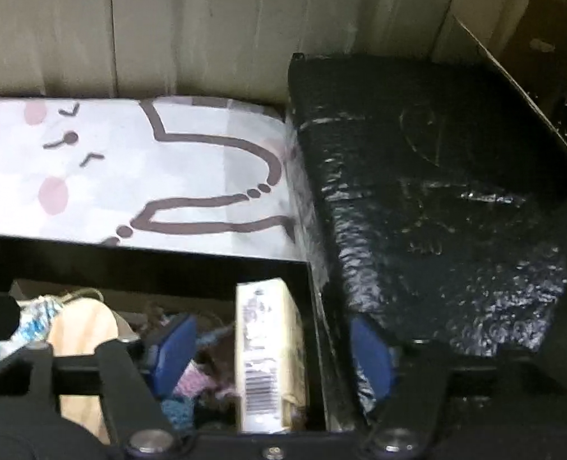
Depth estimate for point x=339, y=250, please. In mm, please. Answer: 248 mm
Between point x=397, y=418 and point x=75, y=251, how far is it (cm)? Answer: 21.7 cm
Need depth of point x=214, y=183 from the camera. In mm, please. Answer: 364 mm
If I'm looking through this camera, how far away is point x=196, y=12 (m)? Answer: 0.367 m
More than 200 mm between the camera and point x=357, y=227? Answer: Yes
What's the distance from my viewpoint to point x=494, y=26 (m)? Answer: 0.387 m
